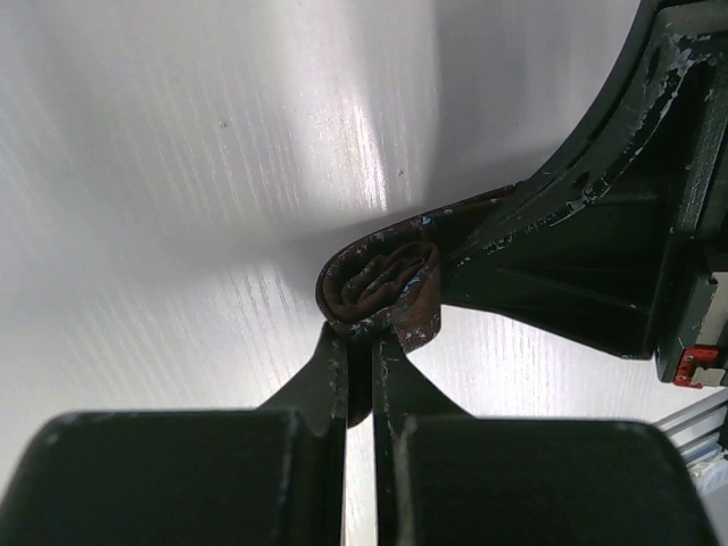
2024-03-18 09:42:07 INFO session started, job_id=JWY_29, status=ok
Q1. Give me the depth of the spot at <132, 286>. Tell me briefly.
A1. Looks like 15.5 cm.

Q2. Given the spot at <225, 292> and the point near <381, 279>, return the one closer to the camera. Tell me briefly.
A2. The point near <381, 279>.

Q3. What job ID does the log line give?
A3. The job ID in the log line is JWY_29.

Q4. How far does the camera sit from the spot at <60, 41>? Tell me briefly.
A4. Around 12.2 cm.

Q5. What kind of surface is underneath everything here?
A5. It is a pale, whitish-grey surface with a slight sheen.

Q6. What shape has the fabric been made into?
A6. It is wound into a rounded roll, with its layers showing as a spiral.

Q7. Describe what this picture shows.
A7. Black gripper jaws hold part of a rolled-up dark brown strip of fabric over a pale surface, with another black mechanical part reaching in from the right.

